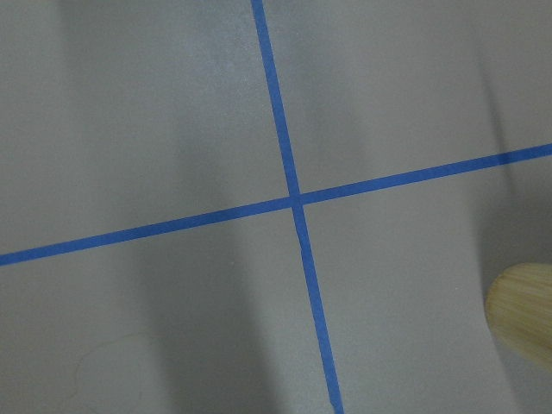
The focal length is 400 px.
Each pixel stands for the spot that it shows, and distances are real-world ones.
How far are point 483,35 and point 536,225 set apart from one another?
0.576 feet

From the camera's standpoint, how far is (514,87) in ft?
1.162

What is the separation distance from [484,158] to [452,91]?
66mm

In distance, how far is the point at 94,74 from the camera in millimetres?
373

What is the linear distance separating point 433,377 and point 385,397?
0.045 meters

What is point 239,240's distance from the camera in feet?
1.184

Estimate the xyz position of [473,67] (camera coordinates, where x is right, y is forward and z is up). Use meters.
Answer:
(0.175, 0.356, 0.124)

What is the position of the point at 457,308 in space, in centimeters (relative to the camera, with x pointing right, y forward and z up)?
(15.8, 35.0, -9.0)

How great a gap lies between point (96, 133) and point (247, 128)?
0.142 m

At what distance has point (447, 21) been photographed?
0.359 metres

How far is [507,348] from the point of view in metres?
0.346

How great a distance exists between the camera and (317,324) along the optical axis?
355 millimetres

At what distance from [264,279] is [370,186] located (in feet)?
0.416

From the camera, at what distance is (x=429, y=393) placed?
1.142 ft

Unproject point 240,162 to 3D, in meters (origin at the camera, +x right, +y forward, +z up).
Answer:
(-0.034, 0.363, 0.039)

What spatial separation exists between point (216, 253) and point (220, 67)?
17.0cm

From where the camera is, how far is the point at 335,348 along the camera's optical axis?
1.160 ft

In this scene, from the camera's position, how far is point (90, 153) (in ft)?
1.213
